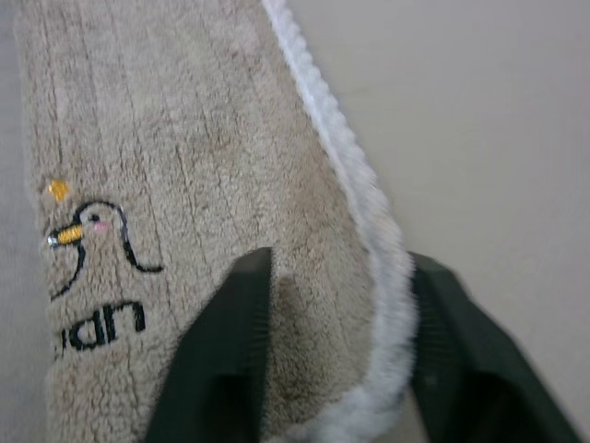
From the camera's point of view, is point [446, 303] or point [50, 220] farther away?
I think point [50, 220].
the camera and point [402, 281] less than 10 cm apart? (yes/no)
Yes.
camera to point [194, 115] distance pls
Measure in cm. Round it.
Somewhere near 12 cm.
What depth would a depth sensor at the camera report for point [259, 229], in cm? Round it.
About 11 cm from the camera.
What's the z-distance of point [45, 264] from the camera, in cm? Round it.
Looks like 10 cm.
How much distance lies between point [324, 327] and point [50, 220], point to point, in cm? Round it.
8 cm or so.
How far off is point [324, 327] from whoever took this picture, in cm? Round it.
I'd say 9 cm.
